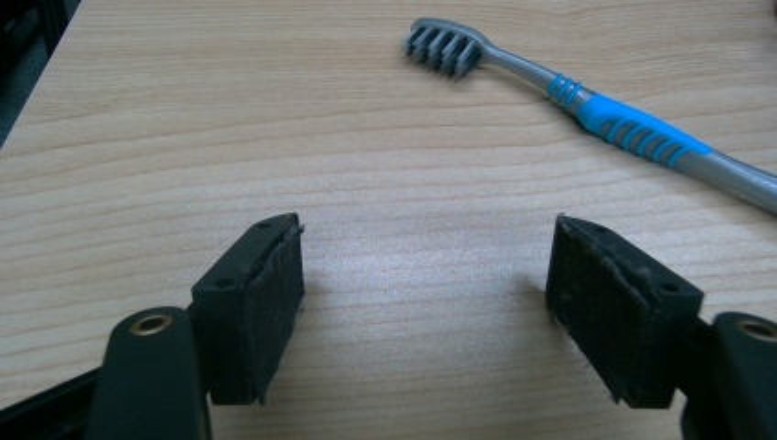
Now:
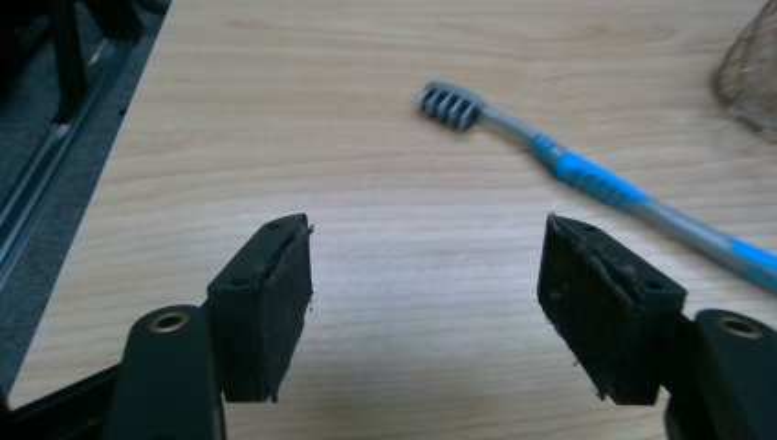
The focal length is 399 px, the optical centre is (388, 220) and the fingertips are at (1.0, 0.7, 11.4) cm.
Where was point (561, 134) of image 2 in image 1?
[587, 78]
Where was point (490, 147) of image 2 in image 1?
[496, 96]
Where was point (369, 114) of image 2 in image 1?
[343, 62]
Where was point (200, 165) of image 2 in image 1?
[130, 131]
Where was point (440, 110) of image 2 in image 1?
[432, 52]
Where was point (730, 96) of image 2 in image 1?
out of view
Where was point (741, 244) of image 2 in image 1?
out of view
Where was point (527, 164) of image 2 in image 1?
[545, 115]
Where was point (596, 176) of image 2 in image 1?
[635, 126]
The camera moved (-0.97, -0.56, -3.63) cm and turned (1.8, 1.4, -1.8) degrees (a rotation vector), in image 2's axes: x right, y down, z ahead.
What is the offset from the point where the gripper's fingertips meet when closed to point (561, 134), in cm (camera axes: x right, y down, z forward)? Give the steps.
In image 1: (587, 78)
Lens distortion: small
Without the rotation = (587, 78) rotated by (-1.8, -1.4, 1.8) degrees = (577, 100)
Shift in y = 100 - 134 = -34 px
Pixels from centre = 100 - 220 = -120 px
Depth = (focal length · move down - pixels from centre · move ahead) / shift = (399 · (-0.56) - (-120) · (-3.63)) / (-34) = (-223.44 - 435.6) / (-34) = -659.04 / (-34) = 19.4 cm
Right of the camera = (x - centre x) · depth / focal length = (561 - 388) · 19.4 / 399 = 8.4 cm
Down from the camera = (y - centre y) · depth / focal length = (134 - 220) · 19.4 / 399 = -4.2 cm
Offset = (right, down, depth) - fingertips = (8.4, -4.2, 19.4) - (1.0, 0.7, 11.4) = (7.4, -4.9, 8.0) cm
Between the fingers? no
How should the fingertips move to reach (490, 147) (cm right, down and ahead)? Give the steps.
In image 1: (496, 96)
Lens distortion: small
Without the rotation = (496, 96) rotated by (-1.8, -1.4, 1.8) degrees = (488, 114)
Shift in y = 114 - 147 = -33 px
Pixels from centre = 114 - 220 = -106 px
Depth = (focal length · move down - pixels from centre · move ahead) / shift = (399 · (-0.56) - (-106) · (-3.63)) / (-33) = (-223.44 - 384.78) / (-33) = -608.22 / (-33) = 18.4 cm
Right of the camera = (x - centre x) · depth / focal length = (490 - 388) · 18.4 / 399 = 4.7 cm
Down from the camera = (y - centre y) · depth / focal length = (147 - 220) · 18.4 / 399 = -3.4 cm
Offset = (right, down, depth) - fingertips = (4.7, -3.4, 18.4) - (1.0, 0.7, 11.4) = (3.7, -4.1, 7.0) cm
Between the fingers? no
